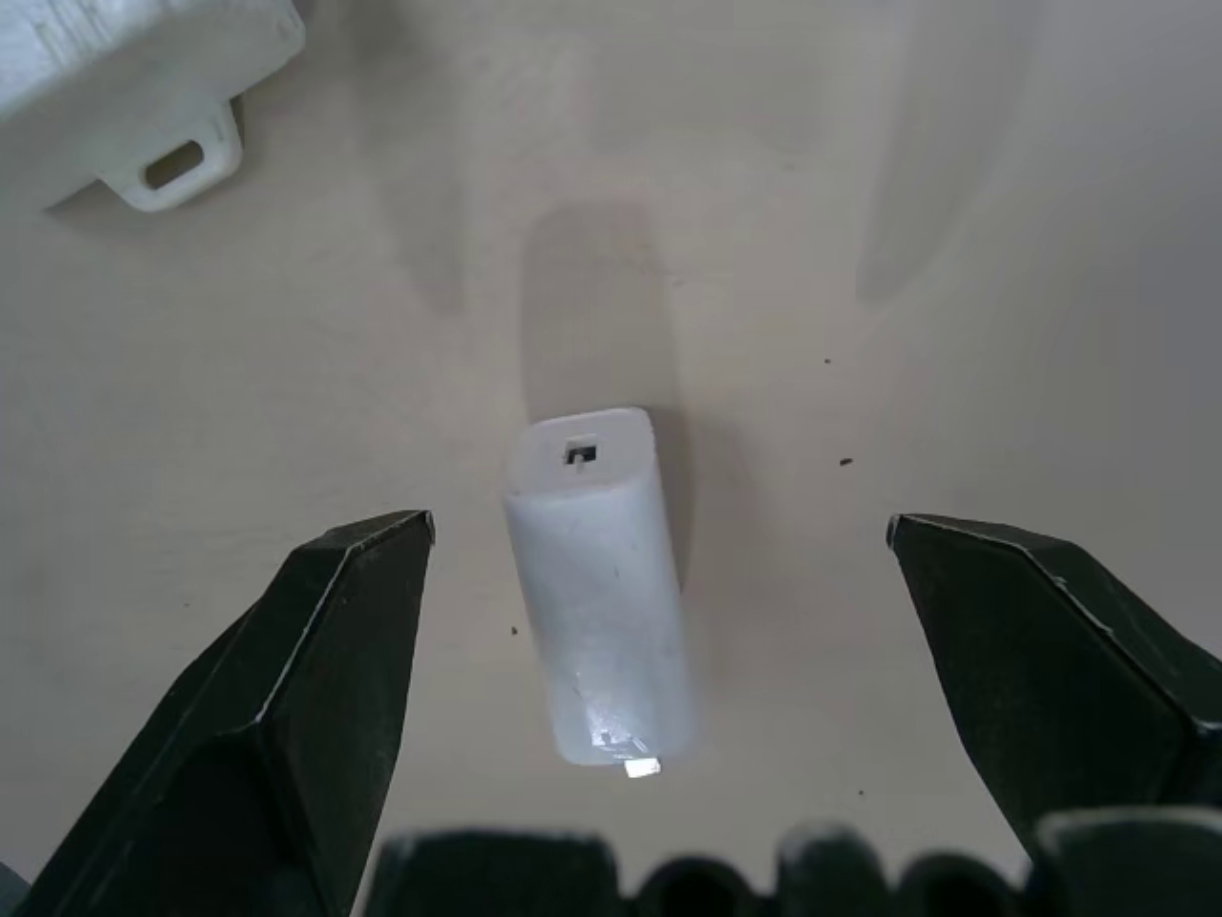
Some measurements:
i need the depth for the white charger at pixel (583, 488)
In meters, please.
0.110 m, roughly.
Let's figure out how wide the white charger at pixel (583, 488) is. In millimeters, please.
Roughly 23 mm.
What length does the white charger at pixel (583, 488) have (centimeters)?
It measures roughly 6.0 cm.
